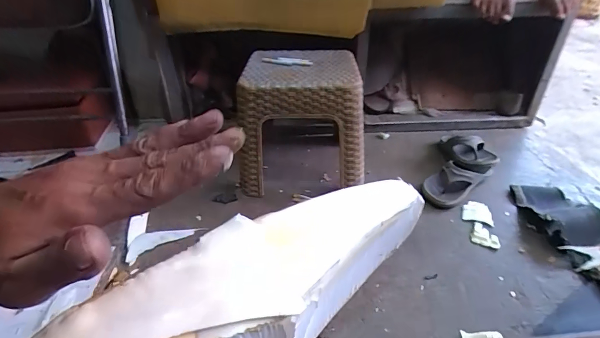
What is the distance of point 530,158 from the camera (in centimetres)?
102.5

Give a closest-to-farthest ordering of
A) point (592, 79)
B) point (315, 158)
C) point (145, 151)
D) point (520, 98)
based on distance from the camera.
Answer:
1. point (145, 151)
2. point (315, 158)
3. point (520, 98)
4. point (592, 79)

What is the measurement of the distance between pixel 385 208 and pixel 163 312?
0.963ft

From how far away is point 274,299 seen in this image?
0.328 meters

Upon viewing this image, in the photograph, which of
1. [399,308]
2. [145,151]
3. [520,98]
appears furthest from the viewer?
[520,98]

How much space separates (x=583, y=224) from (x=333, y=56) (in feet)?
2.349

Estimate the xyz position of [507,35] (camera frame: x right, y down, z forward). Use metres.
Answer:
(0.644, -0.413, 1.055)

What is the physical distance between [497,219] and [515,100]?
58.5cm

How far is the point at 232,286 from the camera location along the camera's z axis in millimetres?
326

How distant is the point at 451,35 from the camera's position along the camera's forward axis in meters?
1.104

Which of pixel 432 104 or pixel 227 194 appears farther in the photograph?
pixel 432 104

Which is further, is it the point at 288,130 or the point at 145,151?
the point at 288,130

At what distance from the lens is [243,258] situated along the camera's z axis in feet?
1.138

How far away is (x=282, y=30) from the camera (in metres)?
0.885

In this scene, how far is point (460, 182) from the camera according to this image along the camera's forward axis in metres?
0.868

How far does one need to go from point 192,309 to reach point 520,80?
126.8 cm

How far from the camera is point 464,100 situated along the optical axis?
1263 mm

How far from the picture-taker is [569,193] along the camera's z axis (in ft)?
2.958

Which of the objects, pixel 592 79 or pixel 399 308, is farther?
pixel 592 79

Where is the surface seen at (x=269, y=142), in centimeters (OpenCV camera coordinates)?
(-9.6, -8.2, 106.4)

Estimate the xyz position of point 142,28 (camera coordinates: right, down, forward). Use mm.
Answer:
(-442, -393, 957)

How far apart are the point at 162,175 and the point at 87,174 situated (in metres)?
0.045

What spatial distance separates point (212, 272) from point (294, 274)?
0.083 metres
